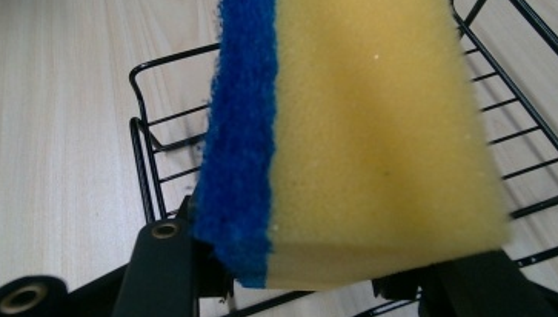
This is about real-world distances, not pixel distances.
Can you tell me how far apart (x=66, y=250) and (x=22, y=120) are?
0.107 metres

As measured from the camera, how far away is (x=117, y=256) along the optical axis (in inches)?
7.46

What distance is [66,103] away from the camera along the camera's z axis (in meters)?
0.233

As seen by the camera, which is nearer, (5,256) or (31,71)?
(5,256)

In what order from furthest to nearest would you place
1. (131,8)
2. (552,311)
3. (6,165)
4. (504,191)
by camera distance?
(131,8), (6,165), (504,191), (552,311)

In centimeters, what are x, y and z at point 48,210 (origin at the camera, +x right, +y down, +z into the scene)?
(-14.5, 3.3, 20.2)

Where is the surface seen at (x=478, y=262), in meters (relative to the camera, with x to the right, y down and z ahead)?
(0.038, 0.020, 0.067)

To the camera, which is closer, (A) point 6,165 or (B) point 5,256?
(B) point 5,256

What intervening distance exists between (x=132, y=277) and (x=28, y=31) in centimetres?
30.2

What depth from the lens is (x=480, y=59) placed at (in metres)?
0.229

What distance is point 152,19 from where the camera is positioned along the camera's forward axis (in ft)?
0.857

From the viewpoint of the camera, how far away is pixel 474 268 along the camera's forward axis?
0.065 metres

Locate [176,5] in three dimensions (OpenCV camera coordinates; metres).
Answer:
(-0.084, -0.125, 0.266)

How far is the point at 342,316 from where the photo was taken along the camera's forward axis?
17.4 cm

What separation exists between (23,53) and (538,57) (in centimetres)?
37.8

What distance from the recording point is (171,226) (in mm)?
77

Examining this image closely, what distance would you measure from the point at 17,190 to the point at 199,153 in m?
0.122

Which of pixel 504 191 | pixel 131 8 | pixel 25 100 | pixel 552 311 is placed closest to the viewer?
pixel 552 311

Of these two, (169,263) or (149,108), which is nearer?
(169,263)

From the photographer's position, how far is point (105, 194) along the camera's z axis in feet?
0.672

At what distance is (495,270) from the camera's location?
65mm

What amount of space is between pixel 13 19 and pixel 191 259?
12.83 inches

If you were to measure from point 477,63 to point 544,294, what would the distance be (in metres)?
0.203
